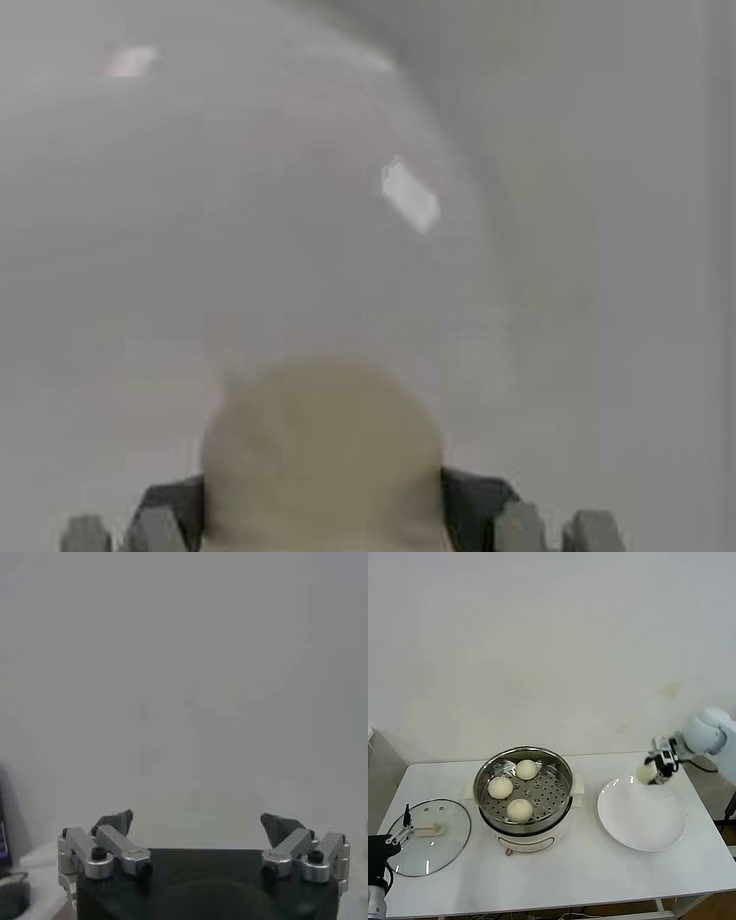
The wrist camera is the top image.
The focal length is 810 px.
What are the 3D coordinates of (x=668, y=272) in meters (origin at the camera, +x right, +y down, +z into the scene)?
(0.160, -0.001, 0.453)

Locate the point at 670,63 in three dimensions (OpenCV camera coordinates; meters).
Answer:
(0.161, -0.114, 0.456)

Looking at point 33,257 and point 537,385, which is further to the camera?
point 537,385

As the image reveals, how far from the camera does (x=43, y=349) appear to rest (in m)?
0.32

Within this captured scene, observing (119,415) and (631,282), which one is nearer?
(119,415)

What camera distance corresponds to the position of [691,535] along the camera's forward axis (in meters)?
0.46

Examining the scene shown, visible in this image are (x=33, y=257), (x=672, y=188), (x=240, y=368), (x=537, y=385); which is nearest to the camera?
(x=33, y=257)

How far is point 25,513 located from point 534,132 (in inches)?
11.75

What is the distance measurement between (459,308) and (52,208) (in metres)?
0.19

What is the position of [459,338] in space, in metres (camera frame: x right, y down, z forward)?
(0.042, 0.030, 0.386)

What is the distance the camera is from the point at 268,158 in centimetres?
35.6

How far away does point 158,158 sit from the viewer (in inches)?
13.33

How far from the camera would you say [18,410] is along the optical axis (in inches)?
12.38

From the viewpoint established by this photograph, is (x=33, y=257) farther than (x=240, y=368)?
No

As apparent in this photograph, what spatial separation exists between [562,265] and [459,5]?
138 mm

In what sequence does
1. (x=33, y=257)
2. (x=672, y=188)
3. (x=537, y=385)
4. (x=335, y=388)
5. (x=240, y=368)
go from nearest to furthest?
(x=335, y=388) → (x=33, y=257) → (x=240, y=368) → (x=537, y=385) → (x=672, y=188)

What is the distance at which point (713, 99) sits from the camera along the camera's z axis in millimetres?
467

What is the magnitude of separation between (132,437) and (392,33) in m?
0.22

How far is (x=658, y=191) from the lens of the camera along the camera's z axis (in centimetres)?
45.1

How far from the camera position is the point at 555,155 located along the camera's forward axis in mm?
425

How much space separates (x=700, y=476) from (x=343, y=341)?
0.746 ft

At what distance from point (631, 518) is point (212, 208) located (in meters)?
0.28

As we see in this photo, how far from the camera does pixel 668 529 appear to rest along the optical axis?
450 mm
